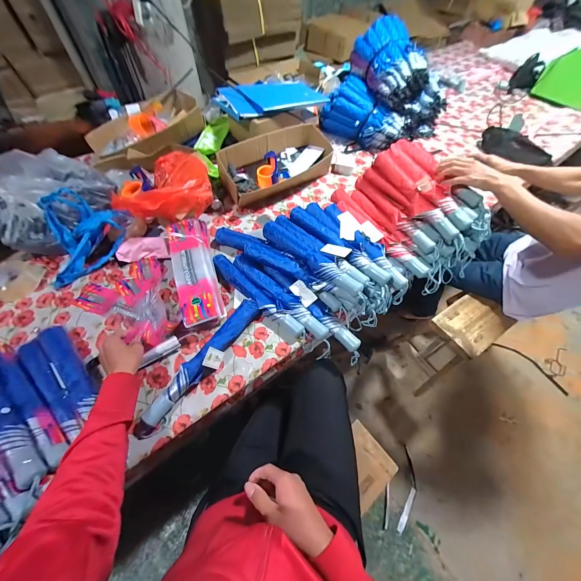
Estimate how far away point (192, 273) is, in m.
0.666
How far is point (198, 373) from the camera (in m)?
0.552
